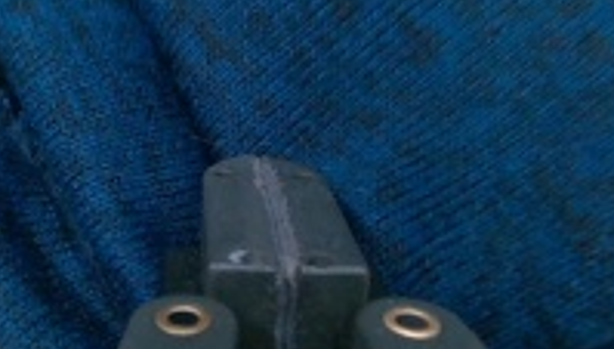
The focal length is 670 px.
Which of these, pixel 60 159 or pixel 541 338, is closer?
pixel 541 338

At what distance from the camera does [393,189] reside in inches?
4.07

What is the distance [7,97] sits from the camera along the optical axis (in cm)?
12.8

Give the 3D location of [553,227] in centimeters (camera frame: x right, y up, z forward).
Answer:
(3.6, -0.8, 10.6)

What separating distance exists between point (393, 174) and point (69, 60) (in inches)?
2.66

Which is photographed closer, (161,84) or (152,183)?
(152,183)

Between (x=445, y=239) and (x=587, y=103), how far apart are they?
36mm

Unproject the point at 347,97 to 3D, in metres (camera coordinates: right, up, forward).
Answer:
(0.006, 0.013, 0.112)

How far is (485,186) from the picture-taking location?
0.111 metres

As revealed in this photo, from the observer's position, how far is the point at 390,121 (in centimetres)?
11.2

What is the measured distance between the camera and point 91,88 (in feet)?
0.413

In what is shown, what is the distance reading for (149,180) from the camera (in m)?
0.110

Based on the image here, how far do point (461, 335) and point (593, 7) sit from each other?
0.071m

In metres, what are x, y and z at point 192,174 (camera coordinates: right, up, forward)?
(-0.020, 0.000, 0.115)

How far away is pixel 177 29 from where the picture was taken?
13.5 centimetres

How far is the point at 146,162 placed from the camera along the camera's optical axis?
0.366 feet

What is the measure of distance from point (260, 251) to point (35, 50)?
74 millimetres

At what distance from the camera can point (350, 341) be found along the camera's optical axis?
0.076 meters

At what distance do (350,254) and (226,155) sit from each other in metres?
0.042
